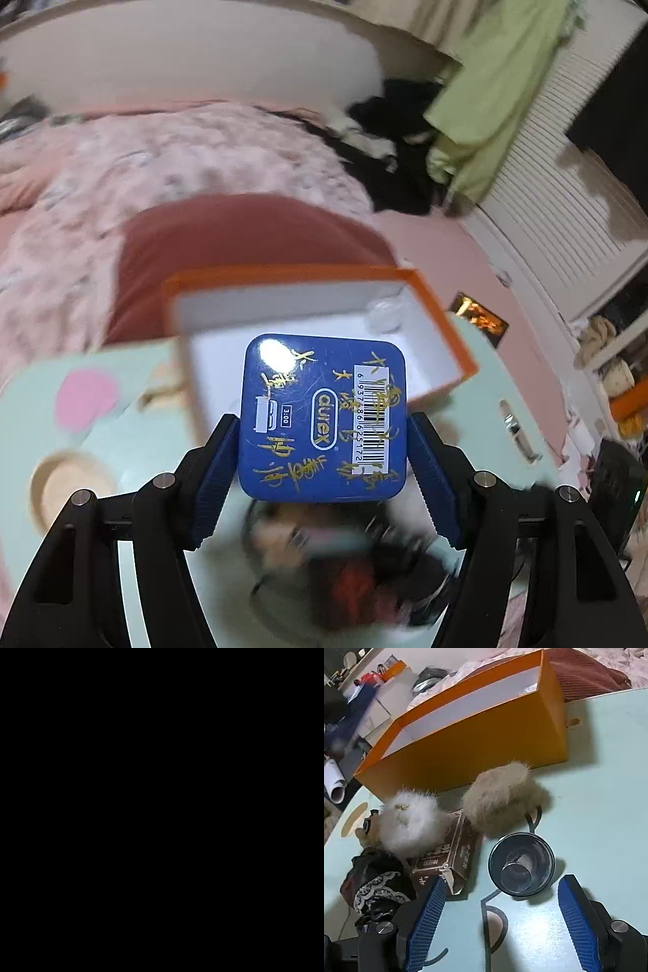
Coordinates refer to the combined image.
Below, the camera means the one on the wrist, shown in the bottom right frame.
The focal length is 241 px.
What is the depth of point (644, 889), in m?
0.09
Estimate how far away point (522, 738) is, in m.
0.17
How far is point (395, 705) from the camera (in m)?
1.23
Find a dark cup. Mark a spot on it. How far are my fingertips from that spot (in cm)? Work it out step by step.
Where the fingertips would meet: pixel (504, 886), depth ≈ 12.9 cm
Dark cup: pixel (521, 865), depth ≈ 12.7 cm
Ahead = object depth - fingertip depth = 12.7 - 12.9 = -0.2 cm
Right of the fingertips ≈ 0.9 cm
Down from the fingertips ≈ -1.2 cm
Total distance = √(ahead² + right² + down²) = √((-0.2)² + 0.9² + (-1.2)²) = 1.5 cm
